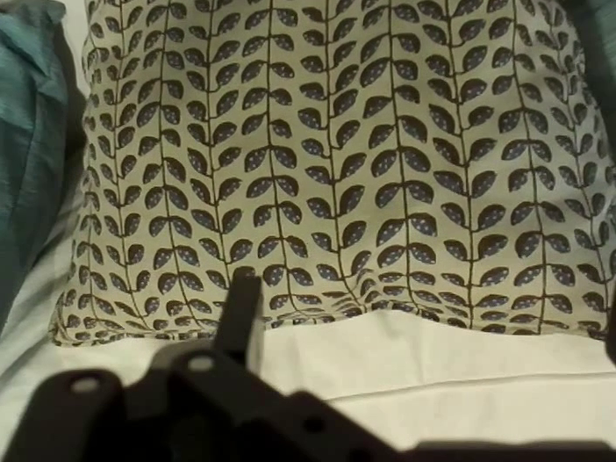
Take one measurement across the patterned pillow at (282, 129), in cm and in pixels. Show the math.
Actual size: about 38.4 cm
Endpoints: (86, 129), (603, 129)
Apparent size = 603 - 86 = 517 px
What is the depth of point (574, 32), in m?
0.48
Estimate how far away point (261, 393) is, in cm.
10.3
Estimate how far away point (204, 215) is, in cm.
45.5
